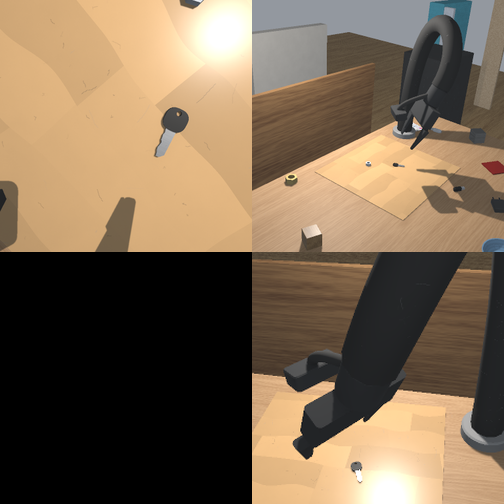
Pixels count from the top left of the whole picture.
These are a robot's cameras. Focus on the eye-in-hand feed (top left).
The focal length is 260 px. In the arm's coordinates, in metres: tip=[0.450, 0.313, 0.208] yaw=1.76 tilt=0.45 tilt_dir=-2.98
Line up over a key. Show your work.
Key: at (171, 128)
Spot straight below the gripper: (131, 139)
Gap right in the image ≈ 0.031 m
Gap up in the image ≈ 0.008 m
Image right, in the arm's axes = (cos(yaw), sin(yaw)) = (cos(1.76), sin(1.76)) = (-0.188, 0.982)
Image up, in the arm's axes = (-sin(yaw), cos(yaw)) = (-0.982, -0.188)
Move = gap right · image right + gap up · image up = 0.031 · (-0.188, 0.982) + 0.008 · (-0.982, -0.188) = (-0.014, 0.029) m
Goal = tip + move = (0.450, 0.313) + (-0.014, 0.029) = (0.436, 0.342) m
Length of the move = √((-0.014)² + 0.029²) = 0.032 m
Already lined up (within 0.02 m)? 0.032 ≥ 0.02, so no
